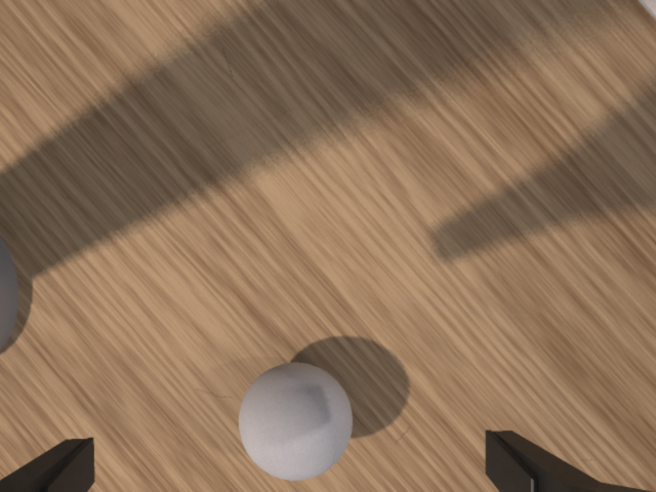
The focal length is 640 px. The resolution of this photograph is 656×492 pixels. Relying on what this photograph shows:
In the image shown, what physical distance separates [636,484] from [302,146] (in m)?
0.174

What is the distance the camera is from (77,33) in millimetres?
250

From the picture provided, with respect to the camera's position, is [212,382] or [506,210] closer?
[506,210]

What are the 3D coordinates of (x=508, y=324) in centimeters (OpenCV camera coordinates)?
(6.6, 2.9, 23.5)

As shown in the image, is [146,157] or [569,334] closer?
[569,334]

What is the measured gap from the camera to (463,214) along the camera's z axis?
9.07 inches

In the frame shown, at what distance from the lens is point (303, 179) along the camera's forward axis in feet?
0.793

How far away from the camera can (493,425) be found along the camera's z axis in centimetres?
24.5

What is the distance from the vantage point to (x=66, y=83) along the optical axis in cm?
25.6

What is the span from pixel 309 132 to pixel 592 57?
0.323ft

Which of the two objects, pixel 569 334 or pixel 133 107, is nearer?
pixel 569 334

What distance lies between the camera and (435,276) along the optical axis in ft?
0.780

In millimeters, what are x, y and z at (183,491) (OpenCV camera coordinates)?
(-65, 111, 287)

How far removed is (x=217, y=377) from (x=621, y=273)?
0.161 metres

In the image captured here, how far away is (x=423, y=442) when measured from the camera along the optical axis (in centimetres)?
25.3

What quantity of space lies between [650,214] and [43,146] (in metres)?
0.234

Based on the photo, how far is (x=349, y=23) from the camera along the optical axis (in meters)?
0.225
